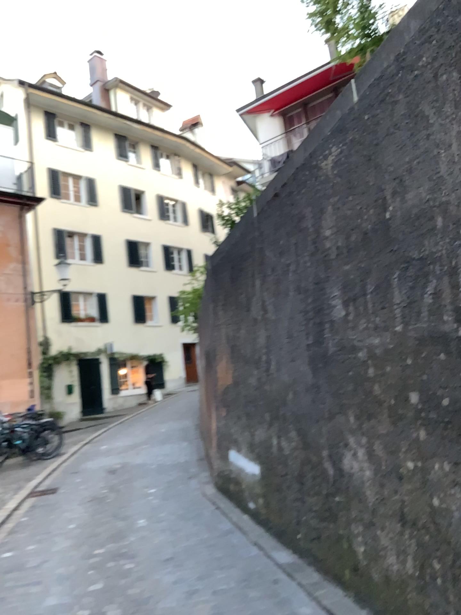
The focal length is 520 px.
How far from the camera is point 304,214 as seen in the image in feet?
12.1

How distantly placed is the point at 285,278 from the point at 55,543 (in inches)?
124

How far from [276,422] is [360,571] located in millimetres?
1372

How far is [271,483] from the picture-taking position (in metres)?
4.14

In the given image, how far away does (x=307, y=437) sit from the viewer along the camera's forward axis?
3.52 meters

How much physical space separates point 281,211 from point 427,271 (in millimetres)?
1903

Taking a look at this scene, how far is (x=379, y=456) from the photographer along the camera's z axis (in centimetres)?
269

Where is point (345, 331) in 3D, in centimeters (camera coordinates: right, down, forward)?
(69, 18, 308)

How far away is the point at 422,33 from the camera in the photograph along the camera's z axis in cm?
242

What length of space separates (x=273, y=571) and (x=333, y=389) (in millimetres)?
1442

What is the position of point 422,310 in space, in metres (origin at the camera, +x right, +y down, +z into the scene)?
(0.90, 0.04, 2.40)

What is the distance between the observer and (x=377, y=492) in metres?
2.69

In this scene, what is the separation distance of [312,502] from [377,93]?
2543 millimetres

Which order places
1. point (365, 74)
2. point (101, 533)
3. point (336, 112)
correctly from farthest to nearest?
point (101, 533) > point (336, 112) > point (365, 74)

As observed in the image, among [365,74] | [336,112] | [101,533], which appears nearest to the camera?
[365,74]

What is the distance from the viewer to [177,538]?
14.6ft

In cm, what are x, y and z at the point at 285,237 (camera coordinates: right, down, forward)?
(44, -49, 399)

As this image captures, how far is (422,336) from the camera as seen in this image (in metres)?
2.40

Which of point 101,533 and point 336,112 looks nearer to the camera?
point 336,112

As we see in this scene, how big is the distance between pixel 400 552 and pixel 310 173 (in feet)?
7.92

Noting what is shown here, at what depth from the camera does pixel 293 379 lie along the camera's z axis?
376 centimetres
